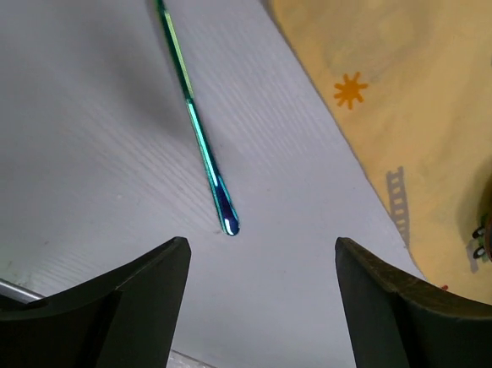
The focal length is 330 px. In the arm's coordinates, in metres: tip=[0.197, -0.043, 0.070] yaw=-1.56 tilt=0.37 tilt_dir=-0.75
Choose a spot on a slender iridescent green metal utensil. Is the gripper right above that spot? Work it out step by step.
Slender iridescent green metal utensil: at (228, 215)
Spot straight below the gripper: (236, 175)
Offset right in the image: about -0.007 m
Offset up in the image: about -0.028 m
Image right, in the arm's axes = (cos(yaw), sin(yaw)) = (cos(-1.56), sin(-1.56)) = (0.011, -1.000)
Image up, in the arm's axes = (-sin(yaw), cos(yaw)) = (1.000, 0.011)
Move = offset right * image right + offset up * image up = -0.007 * (0.011, -1.000) + (-0.028) * (1.000, 0.011) = (-0.028, 0.007) m
Goal = tip + move = (0.197, -0.043) + (-0.028, 0.007) = (0.169, -0.036) m
Distance to move = sqrt((-0.028)^2 + 0.007^2) = 0.029 m
Lined up (within 0.02 m)? 0.029 >= 0.02, so no
